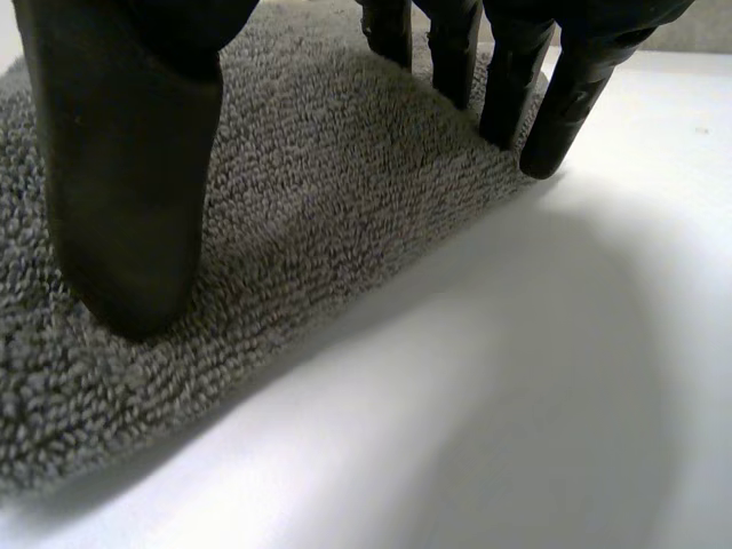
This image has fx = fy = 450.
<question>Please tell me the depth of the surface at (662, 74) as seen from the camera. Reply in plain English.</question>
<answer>Looking through the camera, the surface at (662, 74) is about 0.390 m away.</answer>
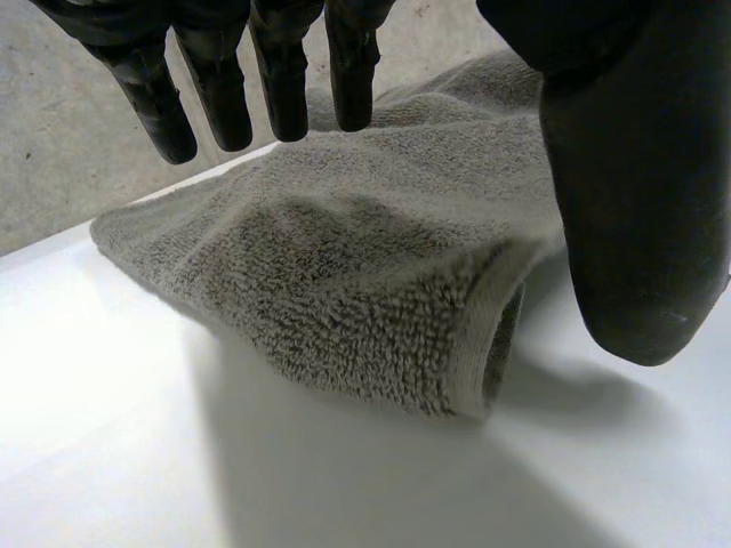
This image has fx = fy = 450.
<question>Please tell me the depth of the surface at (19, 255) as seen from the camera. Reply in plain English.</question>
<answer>Looking through the camera, the surface at (19, 255) is about 0.538 m away.</answer>
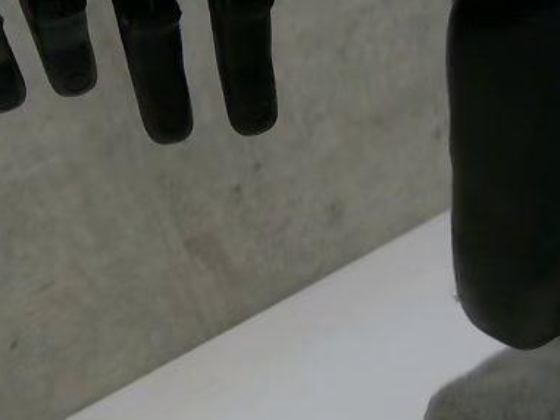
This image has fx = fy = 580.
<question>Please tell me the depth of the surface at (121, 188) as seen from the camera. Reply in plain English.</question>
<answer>Looking through the camera, the surface at (121, 188) is about 0.654 m away.</answer>
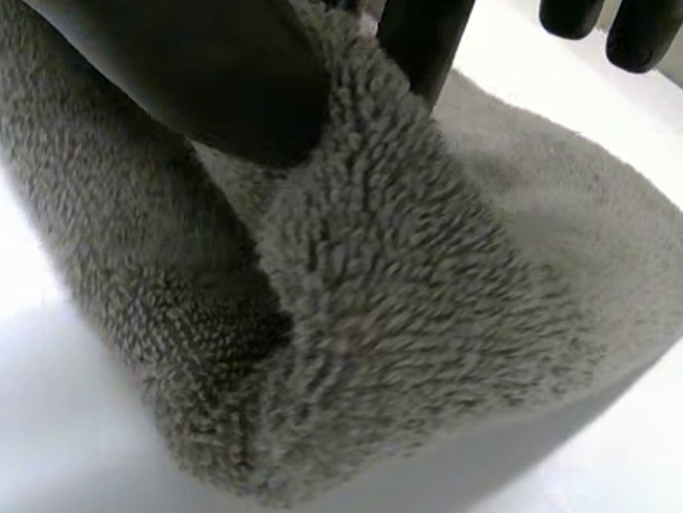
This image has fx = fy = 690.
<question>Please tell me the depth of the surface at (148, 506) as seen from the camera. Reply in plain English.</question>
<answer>Looking through the camera, the surface at (148, 506) is about 0.134 m away.</answer>
